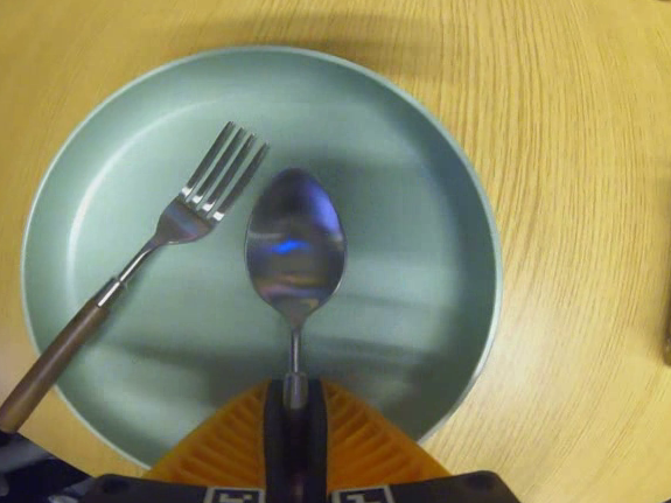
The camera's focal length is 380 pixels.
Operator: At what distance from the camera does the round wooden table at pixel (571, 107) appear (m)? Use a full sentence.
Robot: The round wooden table at pixel (571, 107) sits 0.162 m from the camera.
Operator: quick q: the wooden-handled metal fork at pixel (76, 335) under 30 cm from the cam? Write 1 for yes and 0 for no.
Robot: 1
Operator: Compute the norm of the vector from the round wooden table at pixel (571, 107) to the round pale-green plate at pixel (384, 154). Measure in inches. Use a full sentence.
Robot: Measured point to point, the round wooden table at pixel (571, 107) and the round pale-green plate at pixel (384, 154) are 4.5 in apart.
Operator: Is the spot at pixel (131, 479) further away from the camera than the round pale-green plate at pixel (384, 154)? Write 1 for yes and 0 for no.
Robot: 0
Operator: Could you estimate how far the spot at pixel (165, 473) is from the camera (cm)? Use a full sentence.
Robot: The spot at pixel (165, 473) has a depth from the camera of 7.4 cm.
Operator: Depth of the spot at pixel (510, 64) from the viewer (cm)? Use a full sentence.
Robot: Along the camera's viewing axis, the spot at pixel (510, 64) is 16.6 cm out.
